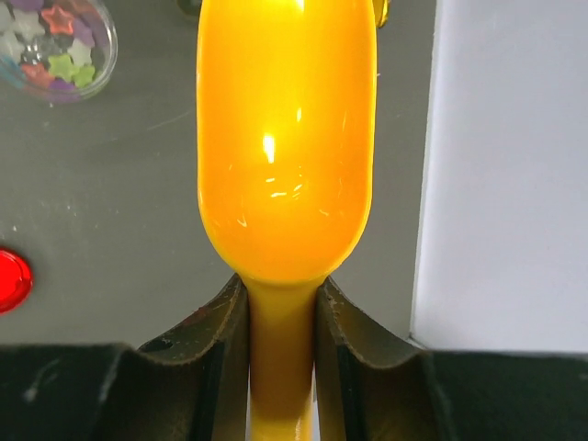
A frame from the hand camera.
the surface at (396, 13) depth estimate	0.480m
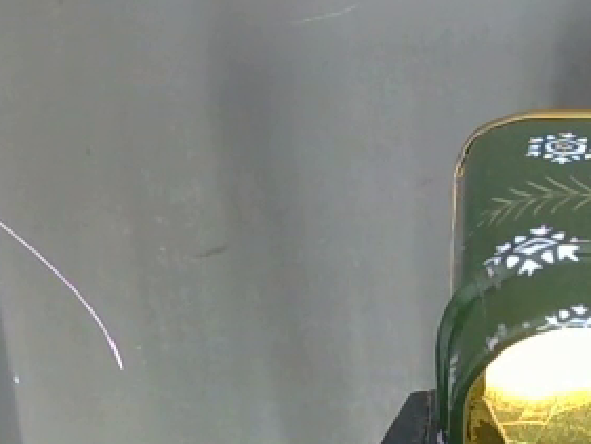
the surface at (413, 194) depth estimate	0.197m
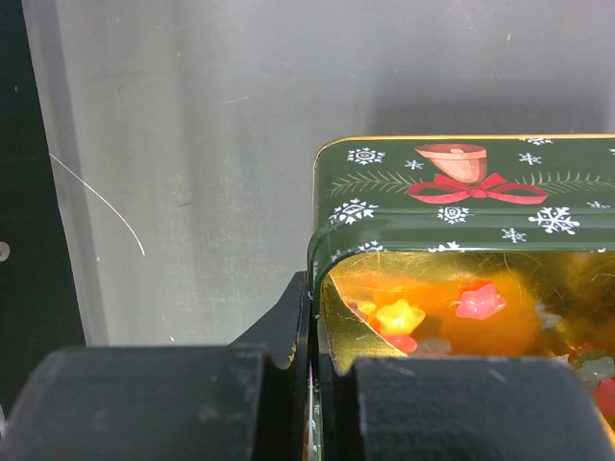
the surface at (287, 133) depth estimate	0.192m
